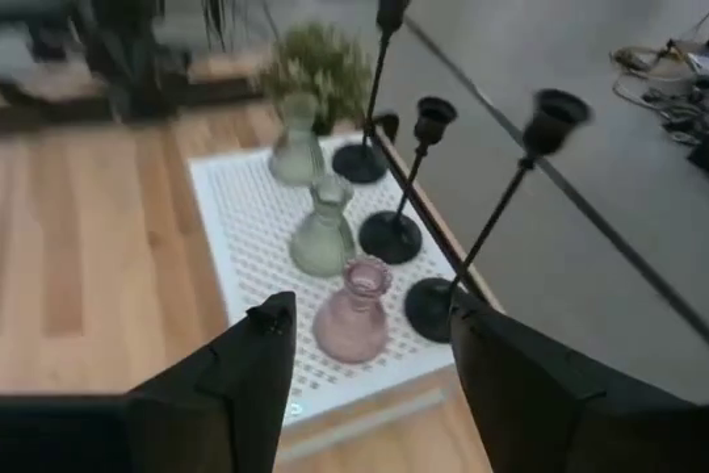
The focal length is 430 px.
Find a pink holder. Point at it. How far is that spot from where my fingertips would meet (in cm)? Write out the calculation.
Where the fingertips would meet: pixel (375, 311), depth ≈ 10.9 cm
Pink holder: pixel (356, 315), depth ≈ 36.2 cm
Ahead = object depth - fingertip depth = 36.2 - 10.9 = 25.3 cm
Right of the fingertips ≈ 0.9 cm
Down from the fingertips ≈ 4.7 cm
Straight-line distance = √(ahead² + right² + down²) = √(25.3² + 0.9² + 4.7²) = 25.7 cm
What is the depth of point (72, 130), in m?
0.736
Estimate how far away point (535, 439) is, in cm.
6.9
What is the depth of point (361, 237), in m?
0.459
